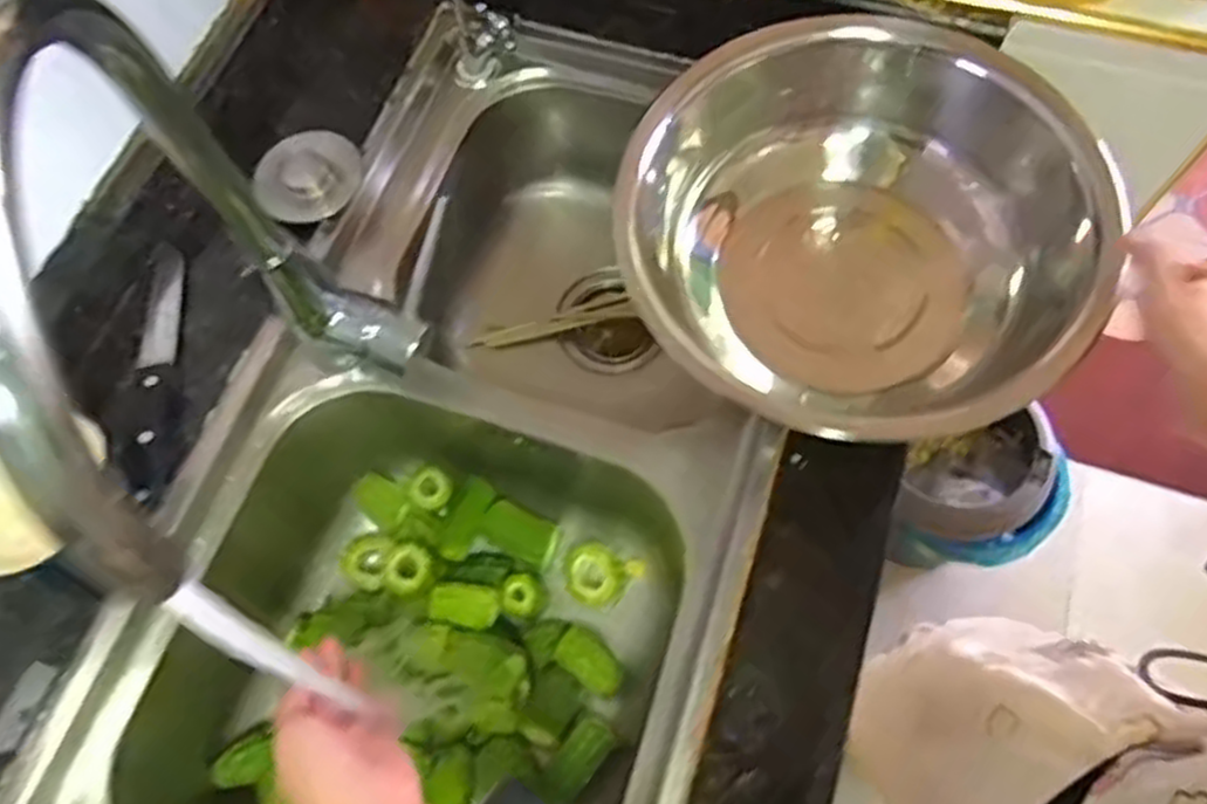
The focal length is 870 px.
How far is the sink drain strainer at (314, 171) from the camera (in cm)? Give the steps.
Opposite edges: (252, 178), (361, 177)
True size ≈ 8.7 cm
Apparent size = √((361 − 252)² + (178 − 177)²) = 109 px
Distance from the camera = focal length × true size ÷ apparent size = 870 × 8.7 ÷ 109 = 69.4 cm
